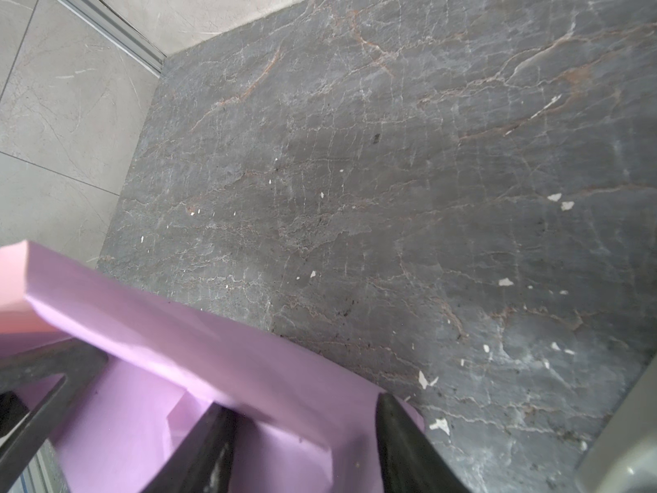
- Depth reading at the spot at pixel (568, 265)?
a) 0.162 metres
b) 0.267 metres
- a
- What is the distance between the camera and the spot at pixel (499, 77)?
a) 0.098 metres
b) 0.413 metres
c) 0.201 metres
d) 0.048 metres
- c
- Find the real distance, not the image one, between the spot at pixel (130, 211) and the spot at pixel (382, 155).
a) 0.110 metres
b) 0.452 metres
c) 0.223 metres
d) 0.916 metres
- b
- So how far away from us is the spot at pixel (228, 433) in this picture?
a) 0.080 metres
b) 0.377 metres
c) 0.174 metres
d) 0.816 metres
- a
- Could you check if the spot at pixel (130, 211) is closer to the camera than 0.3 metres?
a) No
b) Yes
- a
